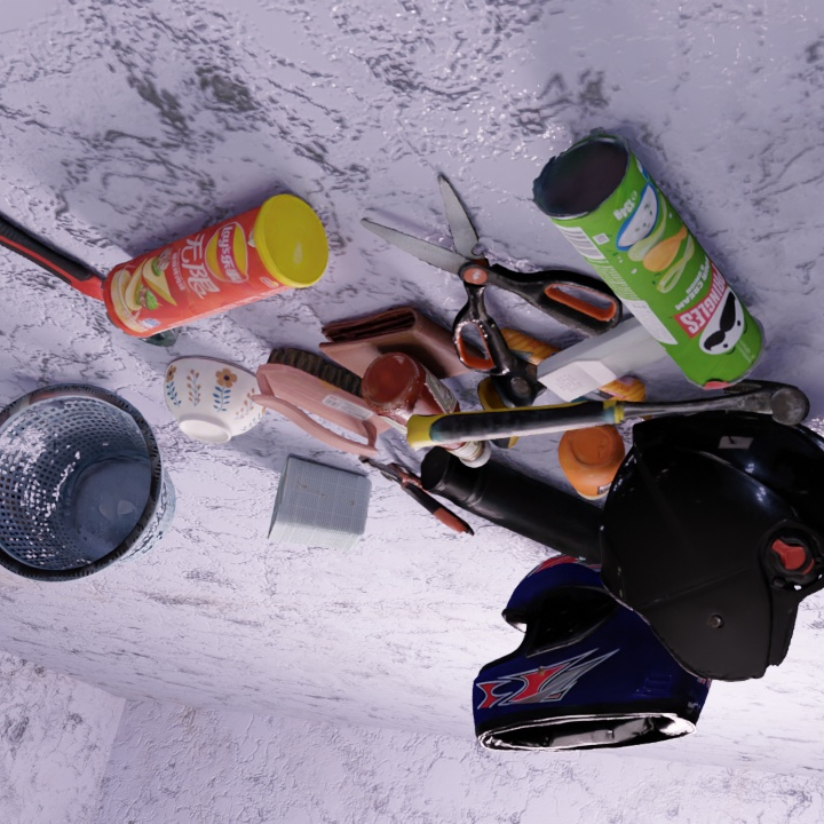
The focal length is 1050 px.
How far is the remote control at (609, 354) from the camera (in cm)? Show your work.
Opposite edges: (545, 386), (651, 335)
Actual span across the line of sight ≈ 10.0 cm
Span in pixels = √((651 - 545)² + (386 - 335)²) = 118 px
Depth = focal length · actual span / span in pixels = 1050 · 10.0 / 118 = 89.0 cm
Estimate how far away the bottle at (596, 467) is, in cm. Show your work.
Opposite edges: (591, 427), (591, 499)
Actual span across the line of sight ≈ 7.6 cm
Span in pixels = 499 - 427 = 72 px
Depth = focal length · actual span / span in pixels = 1050 · 7.6 / 72 = 110.8 cm
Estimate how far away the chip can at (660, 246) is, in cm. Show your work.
Opposite edges: (562, 152), (751, 370)
Actual span across the line of sight ≈ 20.5 cm
Span in pixels = √((751 - 562)² + (370 - 152)²) = 289 px
Depth = focal length · actual span / span in pixels = 1050 · 20.5 / 289 = 74.5 cm
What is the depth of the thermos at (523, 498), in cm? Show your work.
Opposite edges: (423, 459), (599, 537)
Actual span across the line of sight ≈ 22.3 cm
Span in pixels = √((599 - 423)² + (537 - 459)²) = 193 px
Depth = focal length · actual span / span in pixels = 1050 · 22.3 / 193 = 121.3 cm
